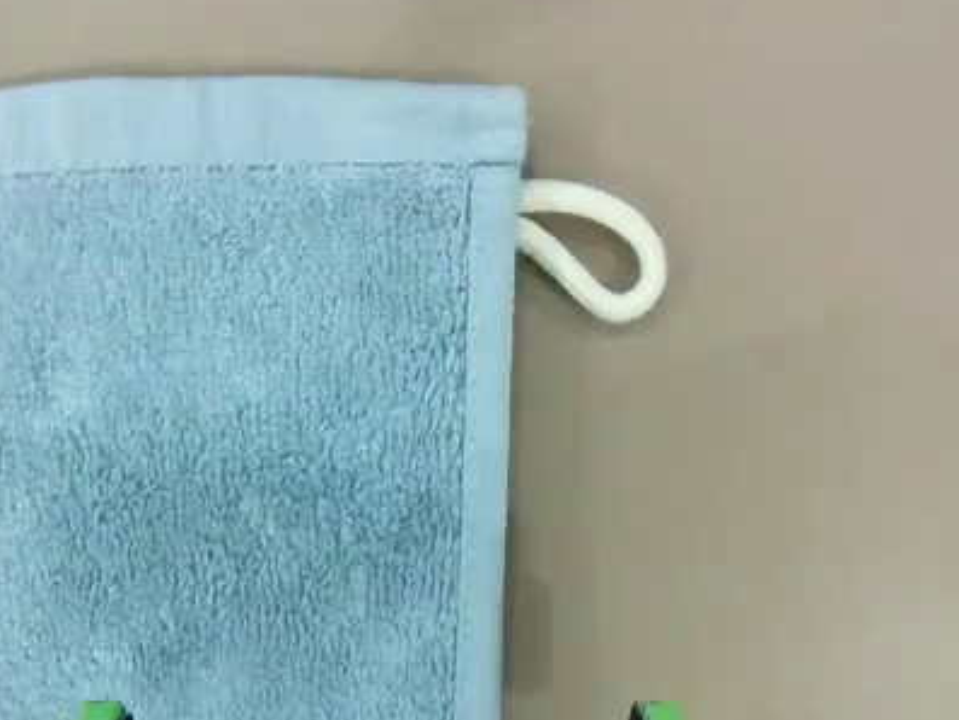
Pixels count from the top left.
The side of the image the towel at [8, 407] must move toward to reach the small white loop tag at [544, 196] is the right.
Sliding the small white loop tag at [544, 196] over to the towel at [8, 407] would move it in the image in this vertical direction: down.
